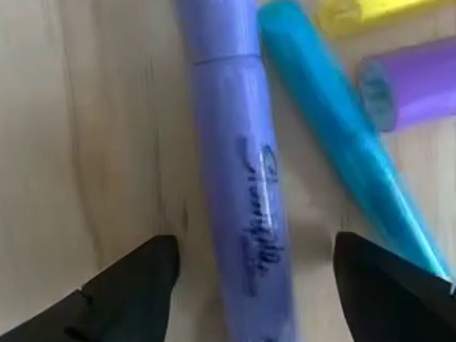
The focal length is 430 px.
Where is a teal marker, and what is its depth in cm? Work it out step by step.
Pixel: (341, 138)
Edge pixels: (328, 159), (376, 130)
Span in pixels = √((376 − 328)² + (159 − 130)²) = 56 px
Real span ≈ 1.2 cm
Depth = focal length × real span / span in pixels = 430 × 1.2 / 56 = 9.2 cm
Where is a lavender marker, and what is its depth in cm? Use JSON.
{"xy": [235, 190], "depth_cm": 8.7}
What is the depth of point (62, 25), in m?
0.094
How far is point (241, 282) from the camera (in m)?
0.090
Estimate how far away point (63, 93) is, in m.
0.096
